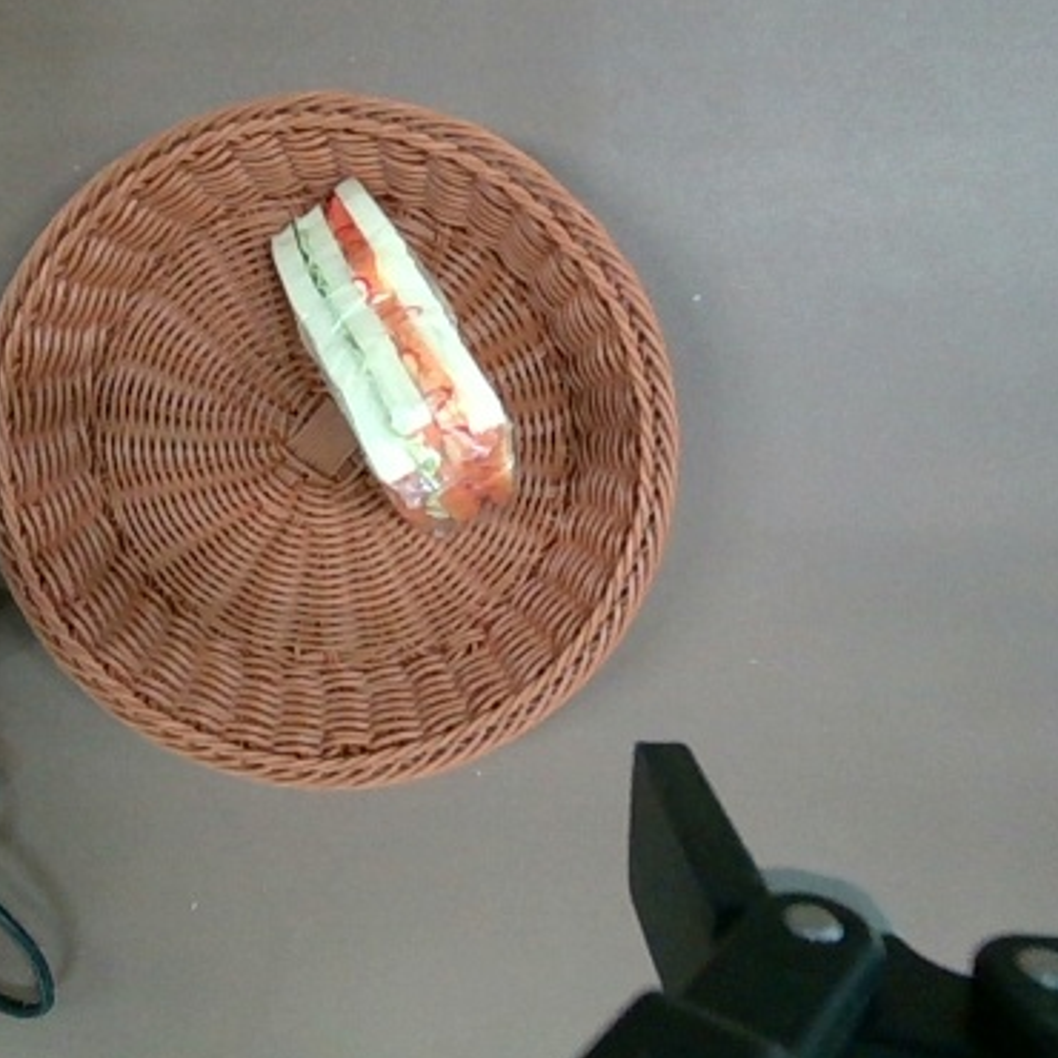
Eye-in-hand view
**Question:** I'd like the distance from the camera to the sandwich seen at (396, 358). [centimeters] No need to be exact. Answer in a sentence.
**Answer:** From the lens, the sandwich seen at (396, 358) is about 40 centimeters away.

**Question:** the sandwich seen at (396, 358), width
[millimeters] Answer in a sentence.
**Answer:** From the image, the width of the sandwich seen at (396, 358) is estimated at 52 millimeters.

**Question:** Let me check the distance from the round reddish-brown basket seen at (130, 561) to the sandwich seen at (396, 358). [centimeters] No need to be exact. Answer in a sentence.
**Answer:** In the real scene, the round reddish-brown basket seen at (130, 561) and the sandwich seen at (396, 358) are separated by 19 centimeters, point to point.

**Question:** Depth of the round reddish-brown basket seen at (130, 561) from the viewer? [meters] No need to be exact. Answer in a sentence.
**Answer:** Relative to the camera, the round reddish-brown basket seen at (130, 561) sits at a depth of 0.51 meters.

